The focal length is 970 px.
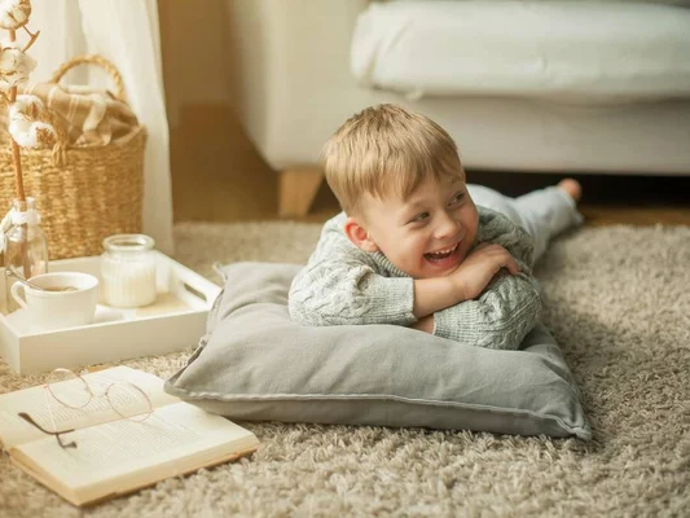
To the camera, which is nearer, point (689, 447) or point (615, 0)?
point (689, 447)

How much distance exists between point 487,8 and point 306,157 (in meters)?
0.51

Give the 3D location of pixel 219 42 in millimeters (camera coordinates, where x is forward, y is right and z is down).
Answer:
(3210, -417, -720)

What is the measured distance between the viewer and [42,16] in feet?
5.71

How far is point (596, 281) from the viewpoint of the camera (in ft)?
5.95

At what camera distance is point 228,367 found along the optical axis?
1202 millimetres

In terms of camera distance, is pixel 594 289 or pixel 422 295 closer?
pixel 422 295

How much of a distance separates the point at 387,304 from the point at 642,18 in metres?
1.11

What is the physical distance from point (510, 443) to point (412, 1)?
1.20 m

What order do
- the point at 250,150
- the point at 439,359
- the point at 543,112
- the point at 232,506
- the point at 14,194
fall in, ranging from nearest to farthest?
the point at 232,506 → the point at 439,359 → the point at 14,194 → the point at 543,112 → the point at 250,150

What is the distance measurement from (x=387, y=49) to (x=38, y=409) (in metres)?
1.14

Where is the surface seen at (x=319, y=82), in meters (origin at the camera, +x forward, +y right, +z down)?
(2.14, -0.06, -0.39)

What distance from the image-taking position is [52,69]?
71.3 inches

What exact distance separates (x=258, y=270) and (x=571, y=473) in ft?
2.16

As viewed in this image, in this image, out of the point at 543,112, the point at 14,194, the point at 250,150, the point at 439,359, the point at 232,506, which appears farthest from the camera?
the point at 250,150

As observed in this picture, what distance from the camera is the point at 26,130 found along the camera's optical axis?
58.4 inches

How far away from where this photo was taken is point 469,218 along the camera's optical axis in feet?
4.34

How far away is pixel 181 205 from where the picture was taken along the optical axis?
2.37 m

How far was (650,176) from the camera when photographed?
2.70 meters

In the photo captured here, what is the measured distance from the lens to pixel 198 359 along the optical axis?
1.21 metres

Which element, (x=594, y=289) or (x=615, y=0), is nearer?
(x=594, y=289)

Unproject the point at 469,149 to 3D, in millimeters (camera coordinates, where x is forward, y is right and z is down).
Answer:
(2178, 280, -246)

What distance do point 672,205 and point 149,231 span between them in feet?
4.30
